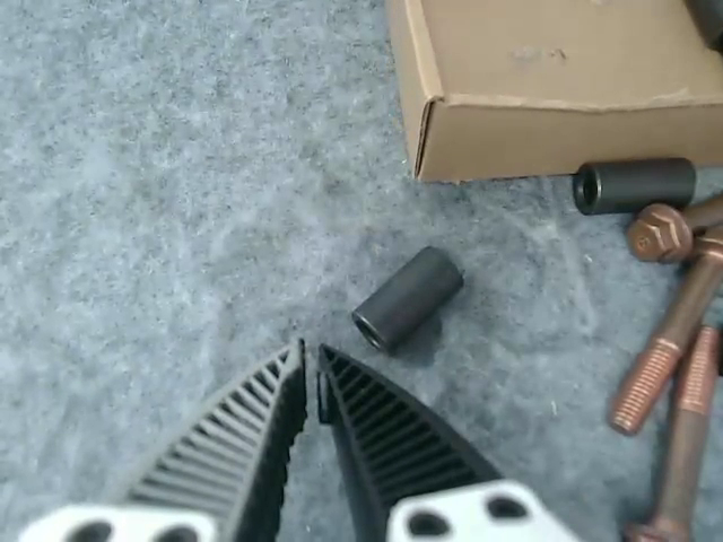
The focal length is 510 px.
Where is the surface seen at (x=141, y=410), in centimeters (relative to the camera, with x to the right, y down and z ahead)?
(-6.9, 4.3, 16.1)

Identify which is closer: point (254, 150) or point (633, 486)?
point (633, 486)

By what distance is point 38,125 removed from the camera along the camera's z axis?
0.21 meters

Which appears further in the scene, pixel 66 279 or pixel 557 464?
pixel 66 279

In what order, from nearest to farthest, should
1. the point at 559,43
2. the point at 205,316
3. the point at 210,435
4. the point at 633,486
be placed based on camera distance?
the point at 210,435 → the point at 633,486 → the point at 205,316 → the point at 559,43

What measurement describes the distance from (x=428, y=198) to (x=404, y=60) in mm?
47

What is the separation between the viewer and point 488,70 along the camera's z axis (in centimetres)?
20.0

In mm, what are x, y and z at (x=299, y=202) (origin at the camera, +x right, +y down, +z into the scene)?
(-22, -26, 185)

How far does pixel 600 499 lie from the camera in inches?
5.68

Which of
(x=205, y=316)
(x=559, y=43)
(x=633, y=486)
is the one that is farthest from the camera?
(x=559, y=43)

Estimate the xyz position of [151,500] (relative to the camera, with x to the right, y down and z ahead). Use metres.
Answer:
(-0.032, 0.035, 0.078)

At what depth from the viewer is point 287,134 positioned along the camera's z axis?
197 mm

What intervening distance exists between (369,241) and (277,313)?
0.04m

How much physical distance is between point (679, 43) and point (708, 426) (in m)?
0.15

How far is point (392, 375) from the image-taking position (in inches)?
6.29

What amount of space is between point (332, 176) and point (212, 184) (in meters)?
0.04

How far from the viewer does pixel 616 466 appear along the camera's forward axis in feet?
0.48

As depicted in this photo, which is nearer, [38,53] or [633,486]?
[633,486]

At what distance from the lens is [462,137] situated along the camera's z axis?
0.16 meters

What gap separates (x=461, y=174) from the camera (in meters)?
0.18

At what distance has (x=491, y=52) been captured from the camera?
0.668 feet

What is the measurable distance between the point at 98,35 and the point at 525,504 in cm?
24.5

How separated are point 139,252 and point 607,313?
160mm
